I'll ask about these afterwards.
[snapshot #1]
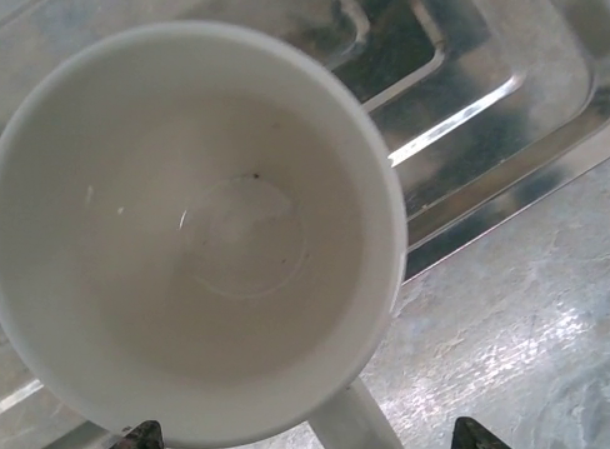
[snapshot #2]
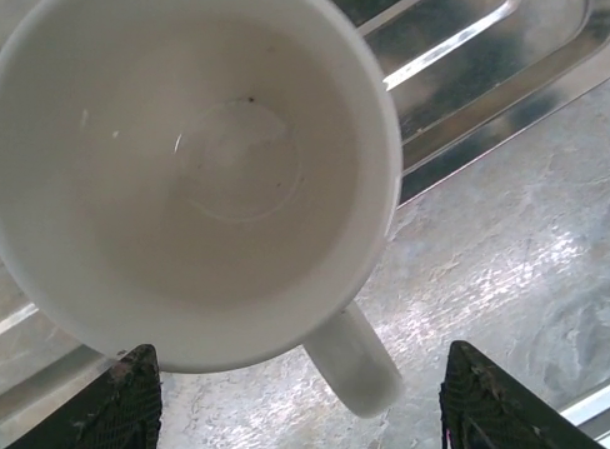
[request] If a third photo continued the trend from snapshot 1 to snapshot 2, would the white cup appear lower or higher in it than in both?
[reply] higher
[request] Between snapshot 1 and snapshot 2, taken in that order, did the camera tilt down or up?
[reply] down
